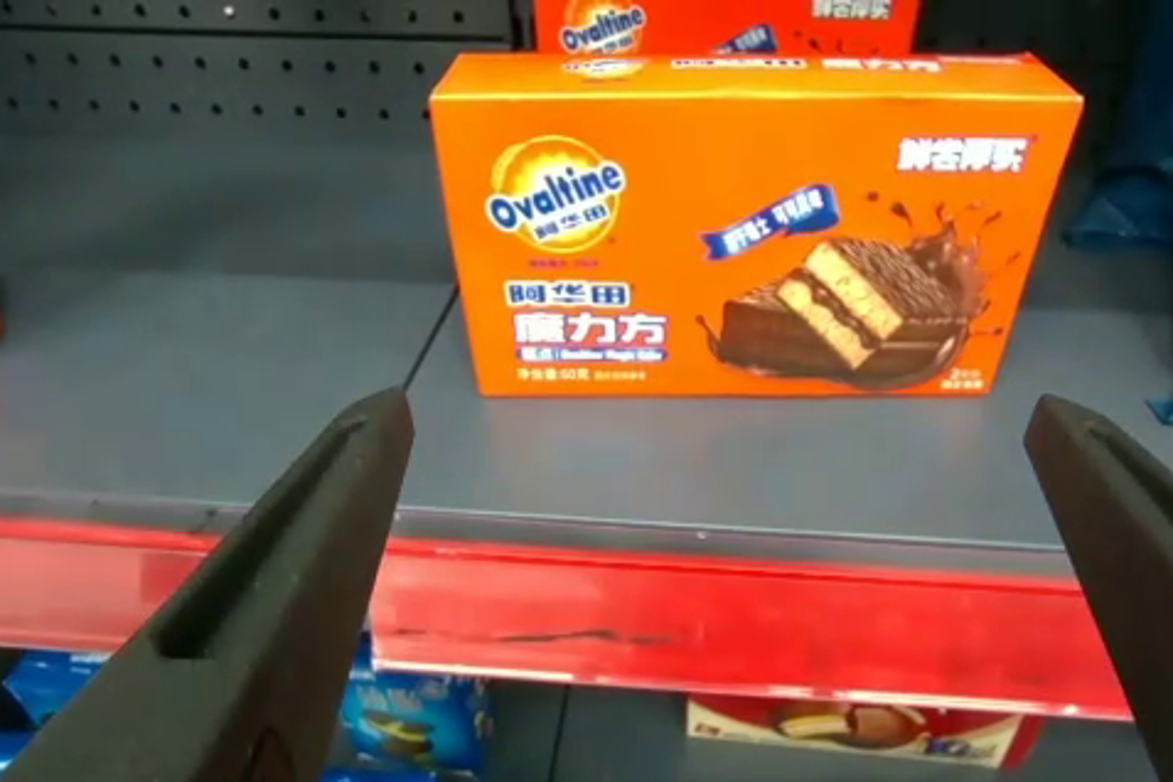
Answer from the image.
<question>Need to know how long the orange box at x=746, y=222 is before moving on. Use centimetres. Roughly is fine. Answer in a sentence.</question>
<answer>The span of the orange box at x=746, y=222 along its longest direction is 18 cm.</answer>
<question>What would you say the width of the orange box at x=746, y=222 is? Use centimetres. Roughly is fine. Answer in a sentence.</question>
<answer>The orange box at x=746, y=222 has a width of 11 cm.</answer>
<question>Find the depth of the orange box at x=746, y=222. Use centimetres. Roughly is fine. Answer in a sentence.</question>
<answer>The camera's distance to the orange box at x=746, y=222 comes out to 24 cm.</answer>
